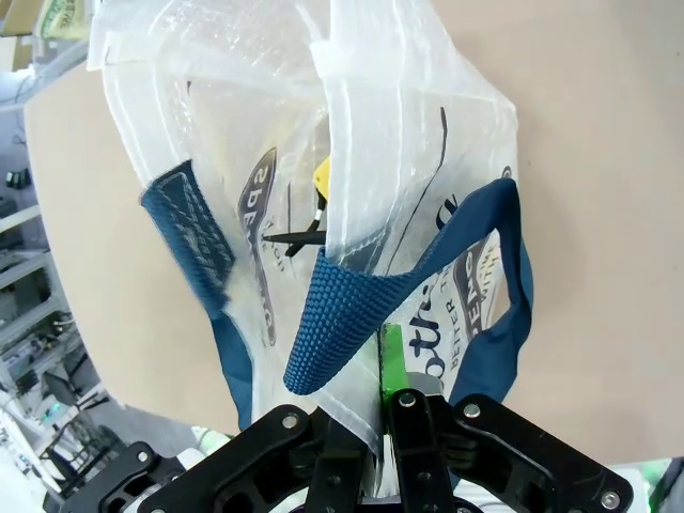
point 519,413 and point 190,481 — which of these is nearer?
point 190,481

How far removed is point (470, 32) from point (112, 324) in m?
0.63

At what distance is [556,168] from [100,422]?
3.20 meters

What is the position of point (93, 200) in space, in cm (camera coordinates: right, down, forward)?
(-35.2, -8.9, 46.2)

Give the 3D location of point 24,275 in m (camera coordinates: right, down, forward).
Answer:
(-1.819, 0.067, 1.672)

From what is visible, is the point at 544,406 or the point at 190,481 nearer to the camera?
the point at 190,481

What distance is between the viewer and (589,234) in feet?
1.01

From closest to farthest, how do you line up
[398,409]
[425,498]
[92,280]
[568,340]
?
[425,498], [398,409], [568,340], [92,280]

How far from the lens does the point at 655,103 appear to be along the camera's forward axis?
242mm

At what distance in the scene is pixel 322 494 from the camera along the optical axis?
0.249 ft

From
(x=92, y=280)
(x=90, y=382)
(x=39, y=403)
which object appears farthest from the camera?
(x=90, y=382)

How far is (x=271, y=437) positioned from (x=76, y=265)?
0.61 m

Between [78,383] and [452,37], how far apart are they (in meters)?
2.72

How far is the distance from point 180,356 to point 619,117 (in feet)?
2.00

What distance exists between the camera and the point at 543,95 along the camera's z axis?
0.28 m

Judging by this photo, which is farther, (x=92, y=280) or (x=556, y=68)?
(x=92, y=280)

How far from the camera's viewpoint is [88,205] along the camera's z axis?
470 mm

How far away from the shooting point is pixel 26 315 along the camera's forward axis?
5.272ft

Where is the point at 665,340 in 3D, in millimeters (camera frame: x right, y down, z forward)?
(353, 84, 313)

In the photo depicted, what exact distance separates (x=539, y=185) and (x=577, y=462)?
0.28 metres

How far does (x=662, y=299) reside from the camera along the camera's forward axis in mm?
301

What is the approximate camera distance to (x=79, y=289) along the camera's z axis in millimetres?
551

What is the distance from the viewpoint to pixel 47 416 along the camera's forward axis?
1785mm
